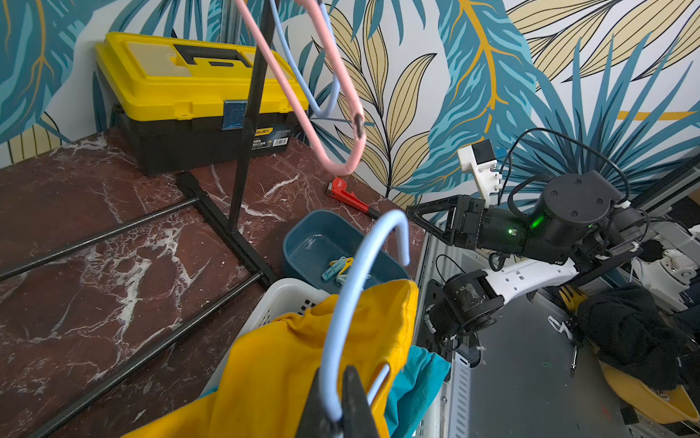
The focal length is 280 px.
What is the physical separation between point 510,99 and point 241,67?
56.0cm

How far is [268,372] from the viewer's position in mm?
271

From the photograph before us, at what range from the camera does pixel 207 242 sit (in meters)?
0.483

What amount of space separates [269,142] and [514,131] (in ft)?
1.833

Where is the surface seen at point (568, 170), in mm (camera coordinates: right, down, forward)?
(481, -101, 645)

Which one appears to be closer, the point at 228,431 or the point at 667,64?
the point at 228,431

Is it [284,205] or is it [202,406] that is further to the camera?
[284,205]

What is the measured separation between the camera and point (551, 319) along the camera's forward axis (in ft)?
2.473

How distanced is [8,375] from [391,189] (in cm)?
77.2

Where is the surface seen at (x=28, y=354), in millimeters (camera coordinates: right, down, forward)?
(-374, 147, 303)

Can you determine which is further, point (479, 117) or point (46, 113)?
point (479, 117)

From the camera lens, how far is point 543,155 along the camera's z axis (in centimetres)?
64.6

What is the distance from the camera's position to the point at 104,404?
12.10 inches

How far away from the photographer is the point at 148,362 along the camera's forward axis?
13.71 inches

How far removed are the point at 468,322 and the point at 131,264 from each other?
0.542 meters

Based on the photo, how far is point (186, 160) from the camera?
0.536 meters

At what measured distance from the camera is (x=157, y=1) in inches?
20.83
